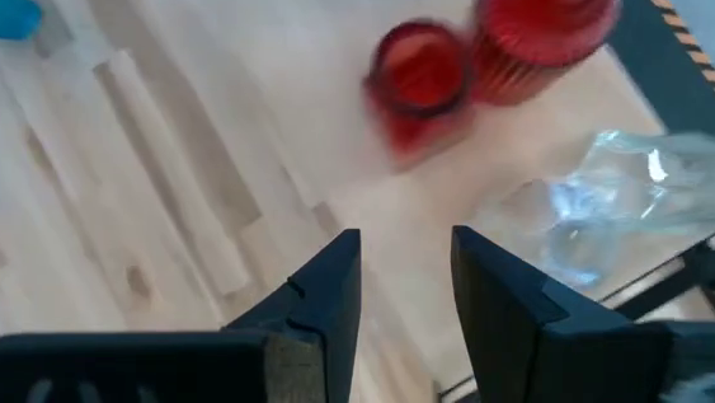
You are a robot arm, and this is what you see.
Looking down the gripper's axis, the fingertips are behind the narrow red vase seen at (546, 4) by 0.06 m.
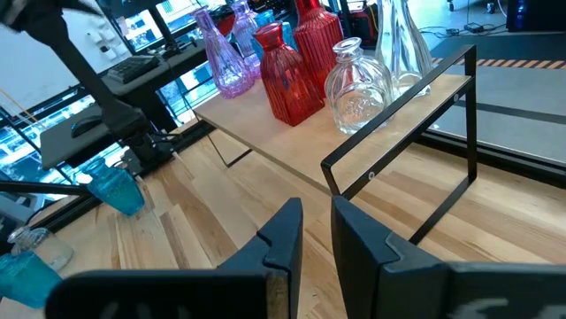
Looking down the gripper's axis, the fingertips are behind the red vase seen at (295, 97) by 0.25 m.
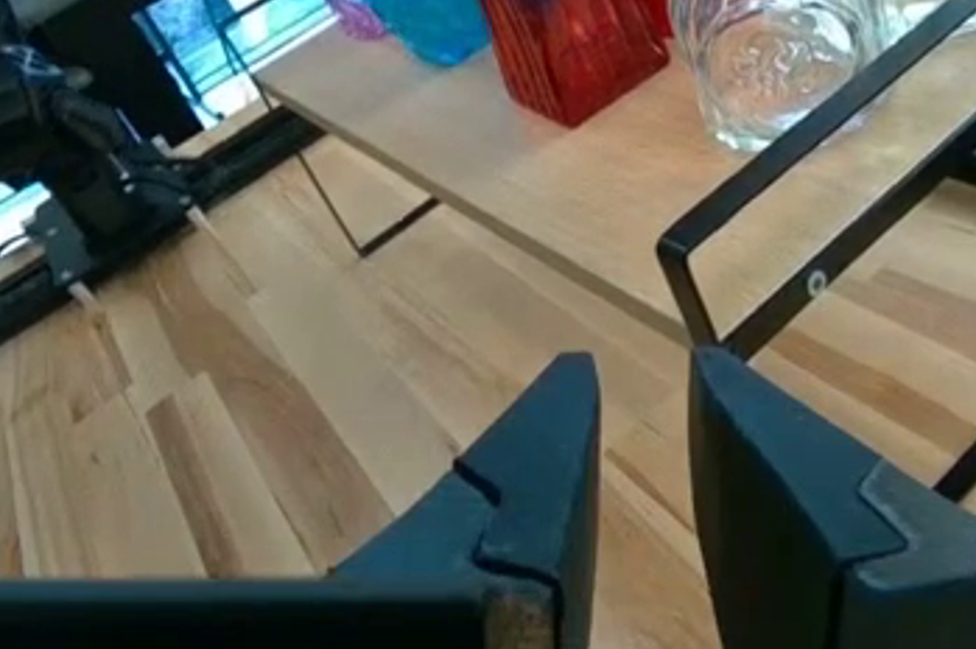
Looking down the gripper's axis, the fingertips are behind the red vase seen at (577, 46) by 0.25 m.
